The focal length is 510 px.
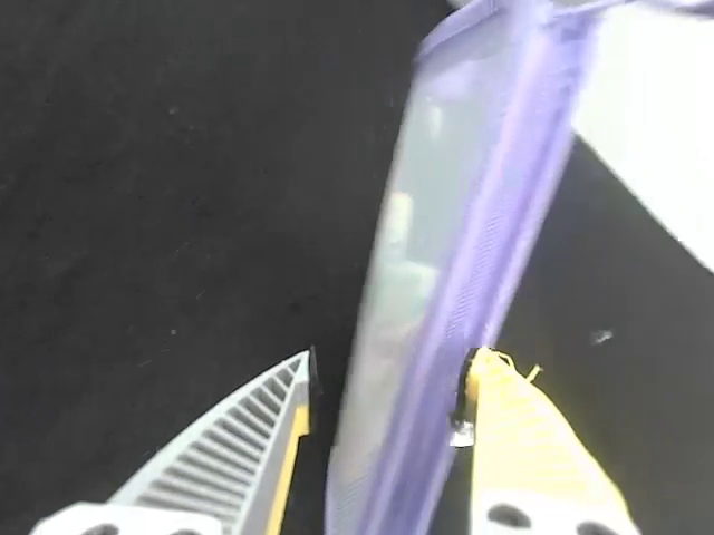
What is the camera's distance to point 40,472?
202mm

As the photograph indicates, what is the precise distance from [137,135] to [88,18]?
58 millimetres

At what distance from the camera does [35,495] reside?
0.199 m

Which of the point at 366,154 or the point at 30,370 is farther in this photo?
the point at 366,154

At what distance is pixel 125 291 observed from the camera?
231 millimetres

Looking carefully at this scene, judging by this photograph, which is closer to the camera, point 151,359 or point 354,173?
point 151,359

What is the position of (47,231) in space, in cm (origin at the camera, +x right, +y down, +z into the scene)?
(-12.6, -1.3, 21.7)

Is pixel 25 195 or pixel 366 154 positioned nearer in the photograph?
pixel 25 195

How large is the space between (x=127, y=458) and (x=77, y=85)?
16.9 centimetres

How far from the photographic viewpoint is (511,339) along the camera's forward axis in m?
0.395

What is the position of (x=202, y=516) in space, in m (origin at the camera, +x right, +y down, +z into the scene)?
(-0.021, 0.038, 0.076)

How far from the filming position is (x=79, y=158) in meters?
0.229

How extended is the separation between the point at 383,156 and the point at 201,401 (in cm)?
19.4

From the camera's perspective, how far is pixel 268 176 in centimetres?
28.5

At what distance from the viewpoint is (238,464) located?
92mm

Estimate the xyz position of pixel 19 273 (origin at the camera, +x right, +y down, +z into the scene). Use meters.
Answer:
(-0.133, 0.005, 0.208)

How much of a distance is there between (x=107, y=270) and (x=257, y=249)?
7.5cm

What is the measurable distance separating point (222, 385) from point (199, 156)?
117 millimetres

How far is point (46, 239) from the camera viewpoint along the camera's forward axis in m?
0.216

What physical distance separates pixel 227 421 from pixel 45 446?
147mm

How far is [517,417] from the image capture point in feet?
0.335
